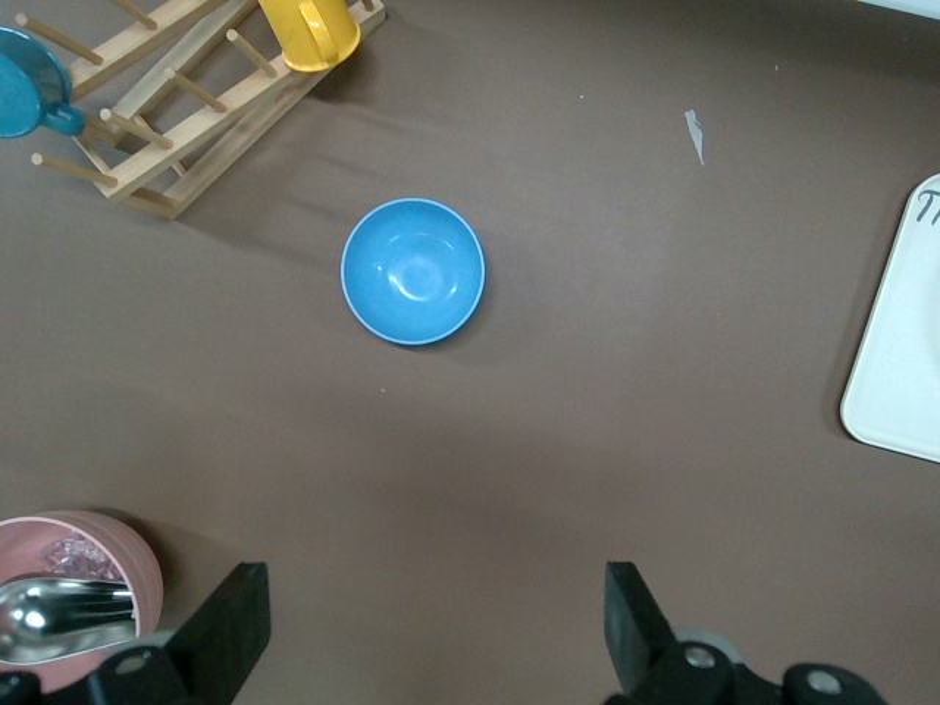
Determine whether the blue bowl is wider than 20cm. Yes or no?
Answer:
no
